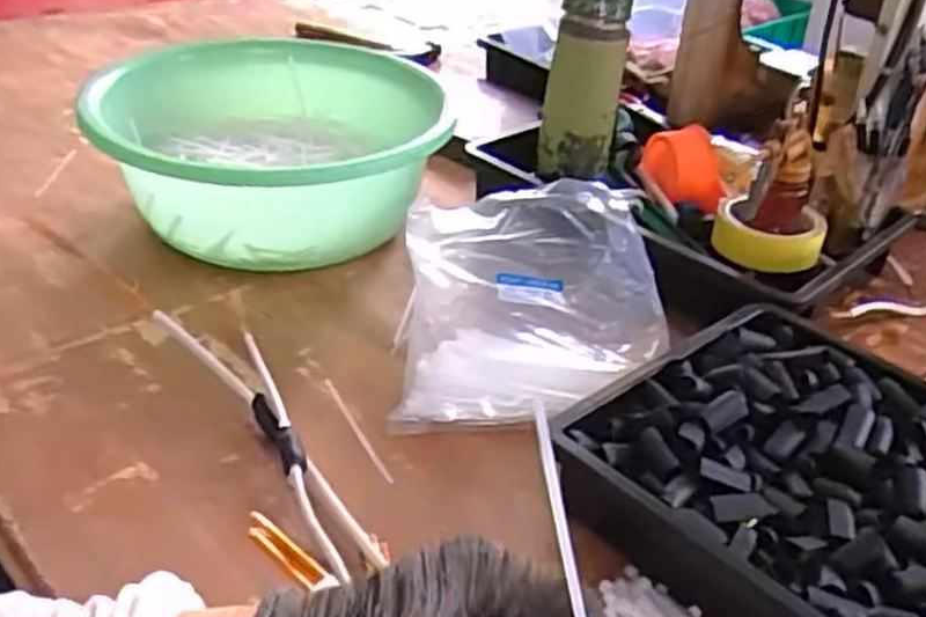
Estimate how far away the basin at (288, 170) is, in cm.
82.1
